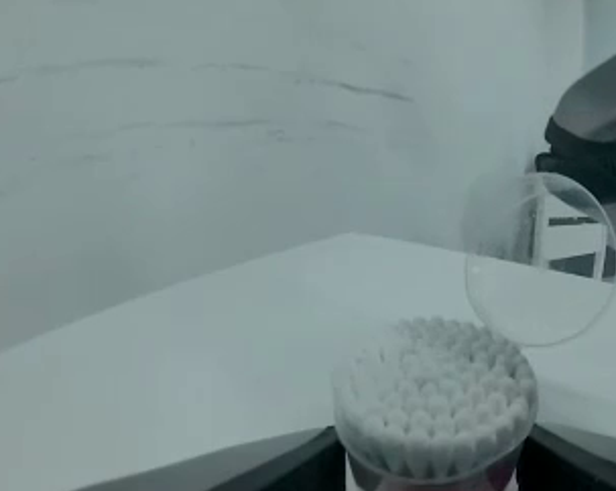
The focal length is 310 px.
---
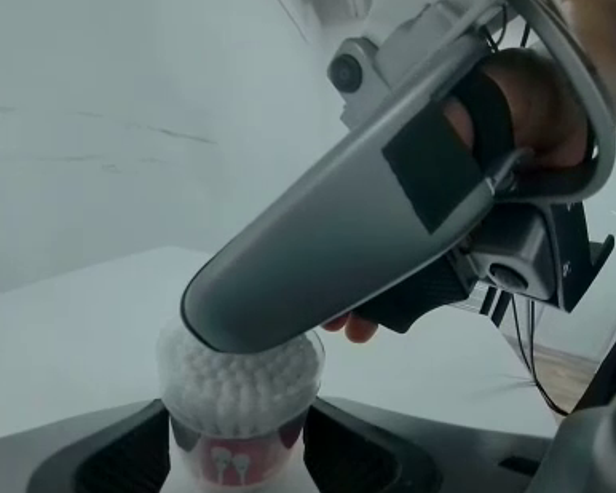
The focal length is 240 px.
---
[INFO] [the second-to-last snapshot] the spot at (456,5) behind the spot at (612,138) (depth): 82.4 centimetres
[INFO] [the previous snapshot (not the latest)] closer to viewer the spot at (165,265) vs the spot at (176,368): the spot at (176,368)
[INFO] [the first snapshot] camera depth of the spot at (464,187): 111.7 centimetres
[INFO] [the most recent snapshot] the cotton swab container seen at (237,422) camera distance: 5.3 centimetres
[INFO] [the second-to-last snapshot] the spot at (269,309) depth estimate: 30.1 centimetres
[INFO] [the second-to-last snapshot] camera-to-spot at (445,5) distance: 84.9 centimetres
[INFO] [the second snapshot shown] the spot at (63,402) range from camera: 8.2 centimetres
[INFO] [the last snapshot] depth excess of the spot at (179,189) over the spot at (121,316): 51.8 centimetres
